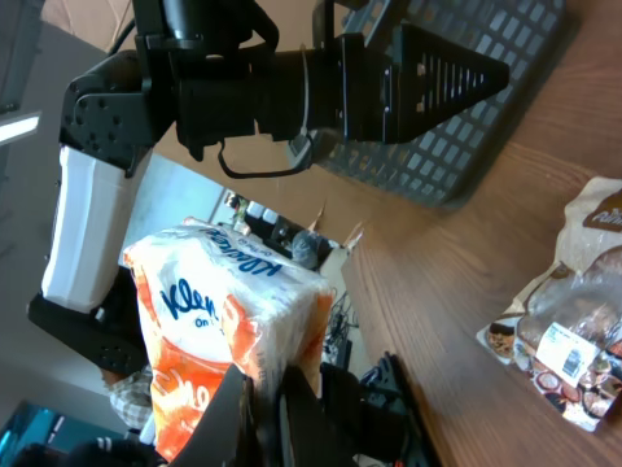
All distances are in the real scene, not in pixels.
The Euclidean distance from the spot at pixel (x=33, y=367) to the spot at pixel (x=517, y=155) measures 5271 millimeters.
From the viewpoint of this photo, the spot at pixel (x=349, y=363) is 805 millimeters away.
Taking depth into account, the spot at pixel (x=530, y=369) and the spot at pixel (x=490, y=423) are 91 millimeters apart.
As far as I can tell, the spot at pixel (x=95, y=251) is 348 millimeters from the camera.
From the camera's viewpoint, the closer of the spot at pixel (x=33, y=367) and the spot at pixel (x=112, y=239) is the spot at pixel (x=112, y=239).
From where the picture was taken, the spot at pixel (x=530, y=369) is about 422 millimeters away.
In the comparison between the spot at pixel (x=517, y=155) and the spot at pixel (x=490, y=423), the closer to the camera is the spot at pixel (x=490, y=423).
